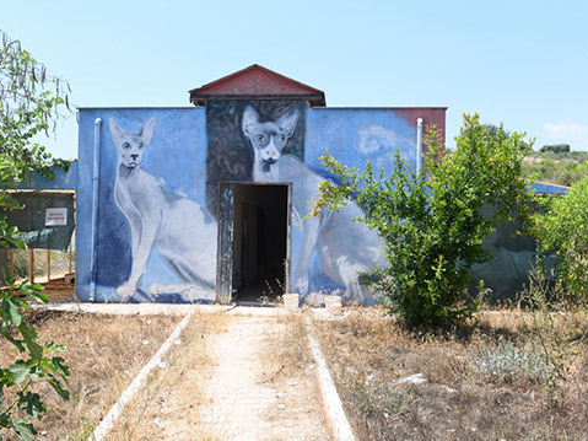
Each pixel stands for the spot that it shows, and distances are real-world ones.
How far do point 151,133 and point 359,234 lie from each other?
528 cm

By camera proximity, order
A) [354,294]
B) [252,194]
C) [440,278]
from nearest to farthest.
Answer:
[440,278] < [354,294] < [252,194]

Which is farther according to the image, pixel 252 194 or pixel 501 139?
pixel 252 194

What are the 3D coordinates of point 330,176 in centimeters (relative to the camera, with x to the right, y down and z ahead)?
(81, -98, 1187)

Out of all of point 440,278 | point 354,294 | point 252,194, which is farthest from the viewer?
point 252,194

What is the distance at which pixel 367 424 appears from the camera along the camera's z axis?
4482mm

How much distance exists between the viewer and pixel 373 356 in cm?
718

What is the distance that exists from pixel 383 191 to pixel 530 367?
3.59 metres

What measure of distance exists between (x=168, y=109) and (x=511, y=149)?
297 inches

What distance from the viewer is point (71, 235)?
42.1ft

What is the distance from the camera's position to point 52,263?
20.8m

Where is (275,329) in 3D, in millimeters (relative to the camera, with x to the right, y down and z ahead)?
(-322, 1912, 9426)

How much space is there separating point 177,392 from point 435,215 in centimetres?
475

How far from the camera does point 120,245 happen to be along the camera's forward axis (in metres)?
12.4

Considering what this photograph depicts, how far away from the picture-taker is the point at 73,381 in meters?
6.25

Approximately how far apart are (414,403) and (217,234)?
7638mm

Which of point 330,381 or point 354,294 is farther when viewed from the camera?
point 354,294

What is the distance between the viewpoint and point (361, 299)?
38.4 ft

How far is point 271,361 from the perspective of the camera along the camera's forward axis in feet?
24.0

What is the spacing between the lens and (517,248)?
11.6 meters

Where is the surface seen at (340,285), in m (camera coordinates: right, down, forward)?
(1.02, 1.42, 11.76)

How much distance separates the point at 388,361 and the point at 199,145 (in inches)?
285

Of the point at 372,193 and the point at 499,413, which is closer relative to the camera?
the point at 499,413
